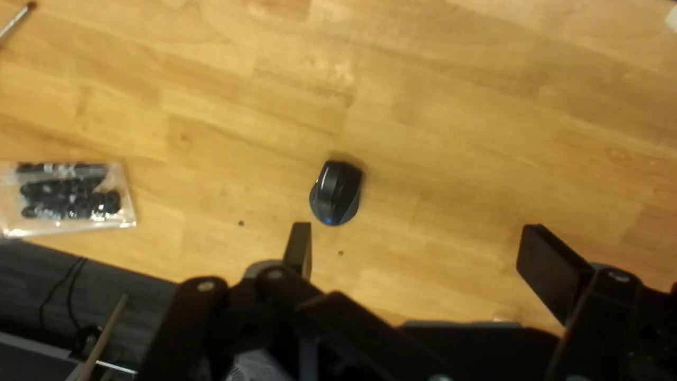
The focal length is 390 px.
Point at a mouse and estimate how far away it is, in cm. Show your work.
Location: (335, 192)
Opposite edges: (330, 225), (339, 161)
Apparent size = sqrt((339 - 330)**2 + (225 - 161)**2) = 65 px
True size ~ 9.1 cm
Distance = focal length * true size / apparent size = 390 * 9.1 / 65 = 54.6 cm
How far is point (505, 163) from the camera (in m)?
0.516
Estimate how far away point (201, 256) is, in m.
0.630
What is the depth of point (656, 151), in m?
0.492
